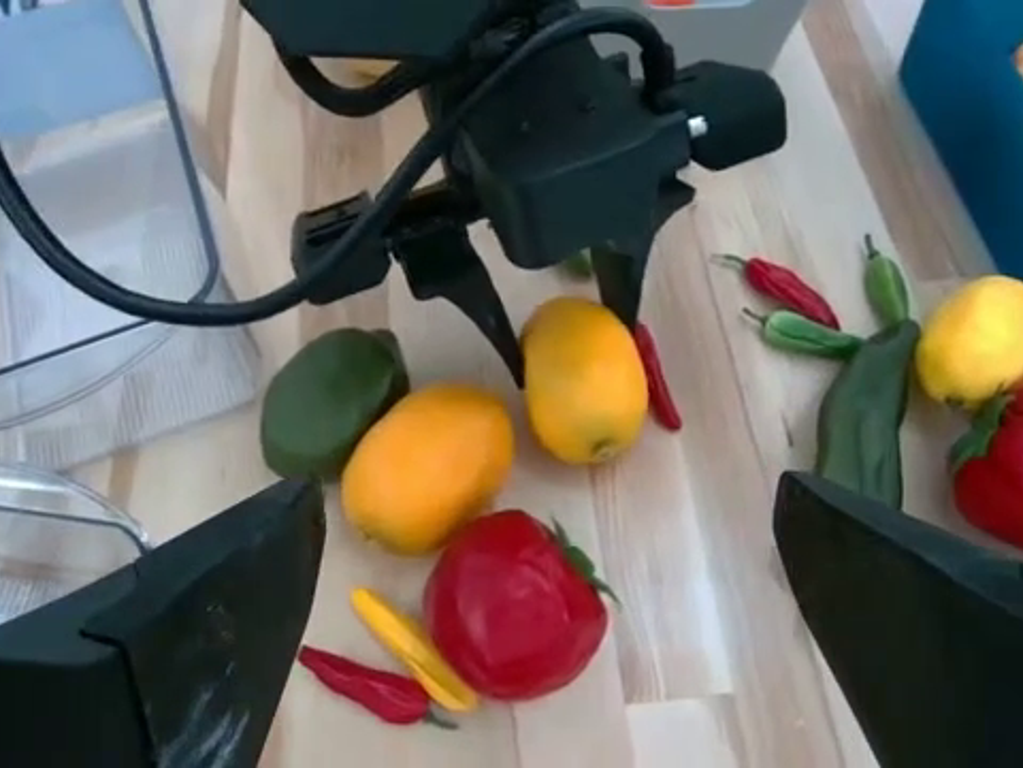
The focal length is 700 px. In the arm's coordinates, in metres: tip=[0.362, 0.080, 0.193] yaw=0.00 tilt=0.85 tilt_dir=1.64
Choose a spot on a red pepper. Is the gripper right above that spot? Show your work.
Red pepper: at (512, 604)
Spot straight below the gripper: (551, 642)
Gap right in the picture ~ -0.013 m
Gap up in the picture ~ 0.011 m
Picture right, in the arm's axes = (cos(yaw), sin(yaw)) = (cos(0.00), sin(0.00)) = (1.000, 0.000)
Picture up, in the arm's axes = (-sin(yaw), cos(yaw)) = (0.000, 1.000)
Move = gap right * picture right + gap up * picture up = -0.013 * (1.000, 0.000) + 0.011 * (0.000, 1.000) = (-0.013, 0.011) m
New position = tip + move = (0.362, 0.080) + (-0.013, 0.011) = (0.349, 0.091) m
Distance to move = sqrt((-0.013)**2 + 0.011**2) = 0.017 m
Lined up (within 0.02 m)? 0.017 < 0.02, so yes
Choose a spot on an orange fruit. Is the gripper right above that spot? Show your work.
Orange fruit: at (427, 464)
Spot straight below the gripper: (551, 642)
Gap right in the picture ~ -0.045 m
Gap up in the picture ~ 0.066 m
Picture right, in the arm's axes = (cos(yaw), sin(yaw)) = (cos(0.00), sin(0.00)) = (1.000, 0.000)
Picture up, in the arm's axes = (-sin(yaw), cos(yaw)) = (0.000, 1.000)
Move = gap right * picture right + gap up * picture up = -0.045 * (1.000, 0.000) + 0.066 * (0.000, 1.000) = (-0.045, 0.066) m
New position = tip + move = (0.362, 0.080) + (-0.045, 0.066) = (0.317, 0.146) m
Distance to move = sqrt((-0.045)**2 + 0.066**2) = 0.080 m
Lined up (within 0.02 m)? 0.080 >= 0.02, so no
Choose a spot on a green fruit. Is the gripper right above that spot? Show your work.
Green fruit: at (331, 400)
Spot straight below the gripper: (551, 642)
Gap right in the picture ~ -0.087 m
Gap up in the picture ~ 0.097 m
Picture right, in the arm's axes = (cos(yaw), sin(yaw)) = (cos(0.00), sin(0.00)) = (1.000, 0.000)
Picture up, in the arm's axes = (-sin(yaw), cos(yaw)) = (0.000, 1.000)
Move = gap right * picture right + gap up * picture up = -0.087 * (1.000, 0.000) + 0.097 * (0.000, 1.000) = (-0.087, 0.097) m
New position = tip + move = (0.362, 0.080) + (-0.087, 0.097) = (0.275, 0.177) m
Distance to move = sqrt((-0.087)**2 + 0.097**2) = 0.130 m
Lined up (within 0.02 m)? 0.130 >= 0.02, so no
